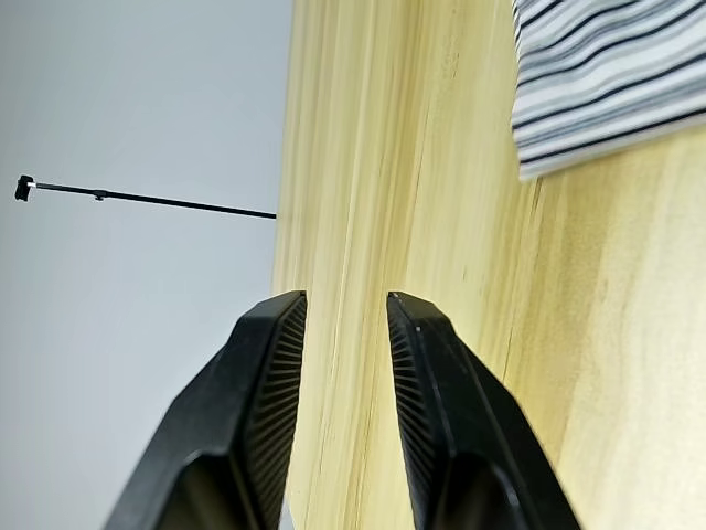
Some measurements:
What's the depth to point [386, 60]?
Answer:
0.332m
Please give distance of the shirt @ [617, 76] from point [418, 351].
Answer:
0.152m
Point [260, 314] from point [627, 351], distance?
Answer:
0.136m
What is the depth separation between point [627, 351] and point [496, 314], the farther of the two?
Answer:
0.061m
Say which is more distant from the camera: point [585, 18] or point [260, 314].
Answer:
point [585, 18]
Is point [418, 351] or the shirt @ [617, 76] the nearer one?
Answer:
point [418, 351]
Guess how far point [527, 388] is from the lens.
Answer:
0.166m
